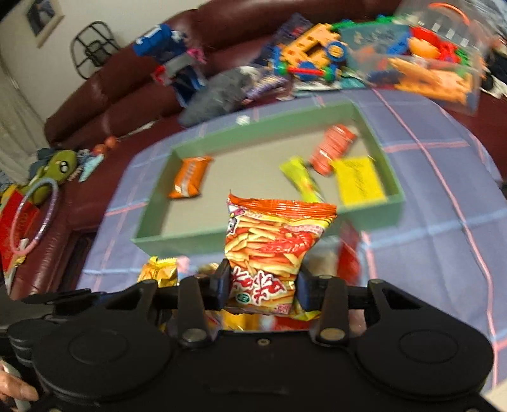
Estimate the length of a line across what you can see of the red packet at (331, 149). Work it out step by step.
Actual size ≈ 4.4 cm
Endpoints: (320, 142), (343, 156)
Apparent size = √((343 − 320)² + (156 − 142)²) = 27 px
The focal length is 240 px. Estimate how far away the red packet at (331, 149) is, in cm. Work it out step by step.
Distance from the camera = focal length × actual size / apparent size = 240 × 4.4 / 27 = 39.1 cm
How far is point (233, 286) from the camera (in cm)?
12.6
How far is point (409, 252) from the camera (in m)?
0.24
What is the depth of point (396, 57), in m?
0.46
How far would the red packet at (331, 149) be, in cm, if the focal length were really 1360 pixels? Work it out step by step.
Distance from the camera = focal length × actual size / apparent size = 1360 × 4.4 / 27 = 221.6 cm
